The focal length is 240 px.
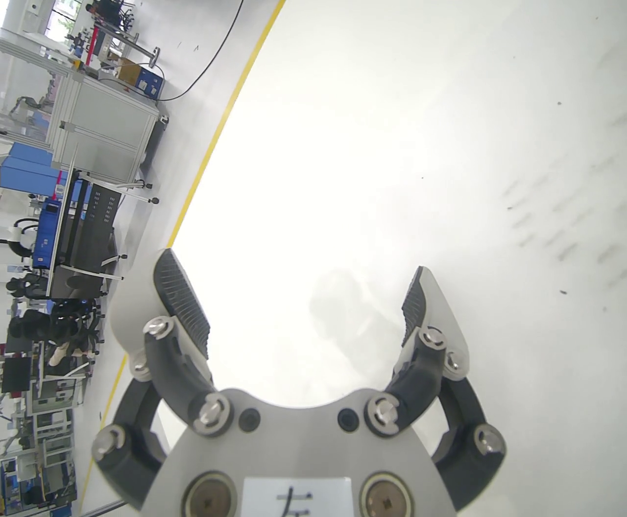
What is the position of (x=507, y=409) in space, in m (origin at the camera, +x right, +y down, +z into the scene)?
(0.112, 0.083, 0.120)

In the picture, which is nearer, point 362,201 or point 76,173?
point 362,201

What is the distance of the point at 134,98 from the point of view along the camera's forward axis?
7.753 feet

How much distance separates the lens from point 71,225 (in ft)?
7.823

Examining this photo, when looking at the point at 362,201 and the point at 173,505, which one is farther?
the point at 362,201

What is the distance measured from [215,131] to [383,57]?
205.6 cm

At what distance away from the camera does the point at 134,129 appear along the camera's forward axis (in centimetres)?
251.6

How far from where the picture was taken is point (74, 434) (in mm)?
4474

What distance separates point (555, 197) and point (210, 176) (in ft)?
1.167

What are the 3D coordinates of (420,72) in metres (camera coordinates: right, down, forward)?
(0.084, -0.137, 0.163)

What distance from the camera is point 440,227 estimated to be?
14.7 cm

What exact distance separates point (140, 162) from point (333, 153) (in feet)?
11.319

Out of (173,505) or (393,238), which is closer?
(173,505)

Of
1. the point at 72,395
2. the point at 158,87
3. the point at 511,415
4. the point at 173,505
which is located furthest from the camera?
the point at 72,395

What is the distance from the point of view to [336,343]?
0.186 meters

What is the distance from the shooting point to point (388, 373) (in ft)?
0.525

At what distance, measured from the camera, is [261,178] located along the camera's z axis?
0.262 m

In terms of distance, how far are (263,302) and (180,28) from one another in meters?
4.129

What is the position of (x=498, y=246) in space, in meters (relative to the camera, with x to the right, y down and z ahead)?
(0.110, -0.007, 0.128)

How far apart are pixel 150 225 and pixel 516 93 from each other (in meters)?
3.138

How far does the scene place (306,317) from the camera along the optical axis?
0.206 m

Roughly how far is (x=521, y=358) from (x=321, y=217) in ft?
0.532

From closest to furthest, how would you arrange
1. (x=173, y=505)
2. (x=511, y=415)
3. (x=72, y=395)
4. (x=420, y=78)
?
(x=173, y=505) < (x=511, y=415) < (x=420, y=78) < (x=72, y=395)
